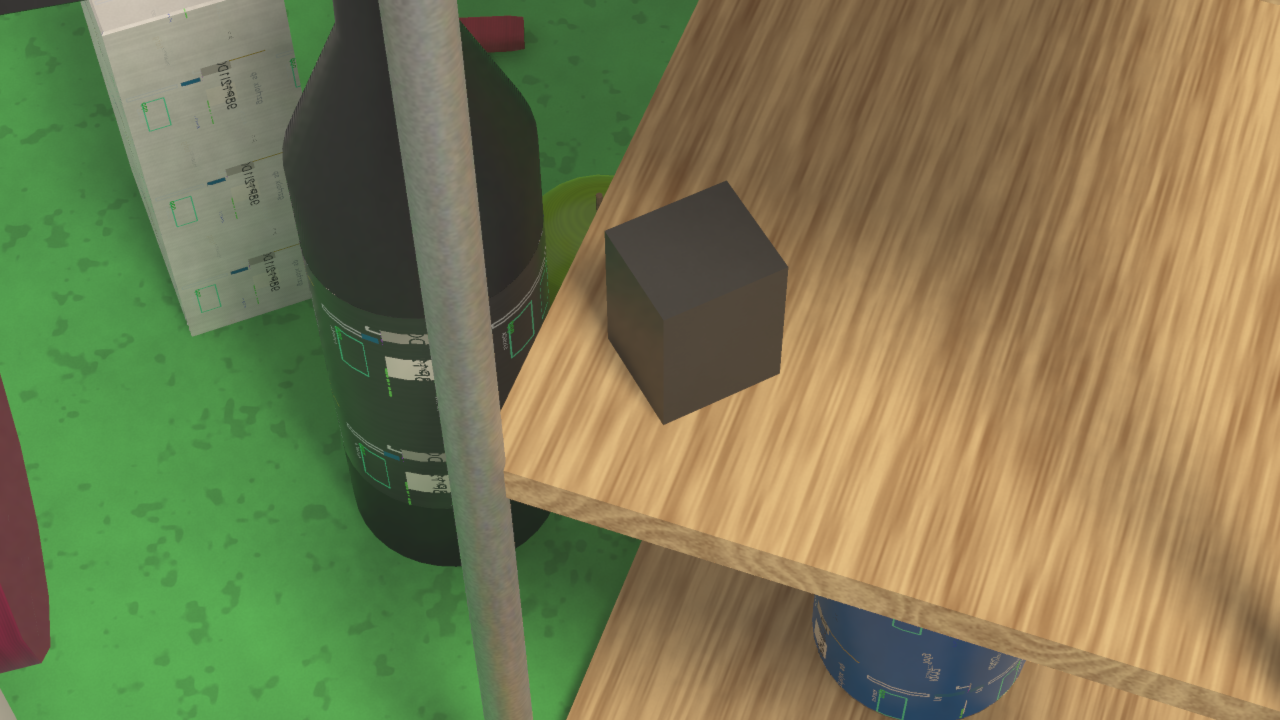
The Euclidean distance from point (494, 253) to the block located at (695, 301) measures 15.5 cm.
From where the picture was taken, the block located at (695, 301) is about 50.3 cm away.
Point (1043, 669) sits 74.0 cm from the camera.
When point (1226, 192) and point (264, 59) are compared by camera distance, the farther is point (264, 59).
Relative to the camera, point (494, 253) sits at a depth of 64.6 cm.
